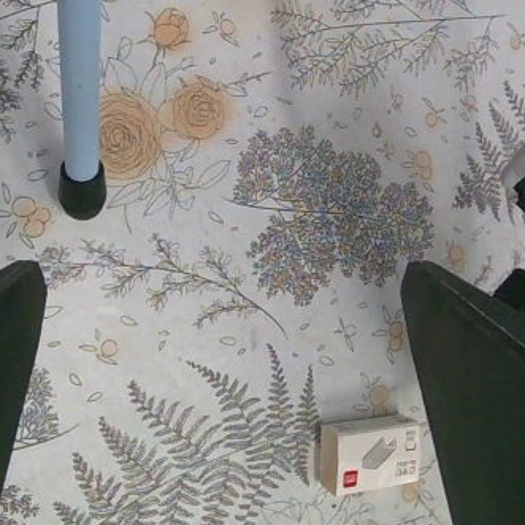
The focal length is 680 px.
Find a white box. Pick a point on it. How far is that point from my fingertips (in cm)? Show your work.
Where the fingertips would meet: pixel (226, 267), depth ≈ 14.9 cm
White box: pixel (370, 448), depth ≈ 34.6 cm
Forward = object depth - fingertip depth = 34.6 - 14.9 = 19.7 cm
Right of the fingertips ≈ 7.0 cm
Down from the fingertips ≈ 11.7 cm
Total distance = √(forward² + right² + down²) = √(19.7² + 7.0² + 11.7²) = 24.0 cm
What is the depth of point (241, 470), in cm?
33.0
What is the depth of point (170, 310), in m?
0.313
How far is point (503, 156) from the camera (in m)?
0.419
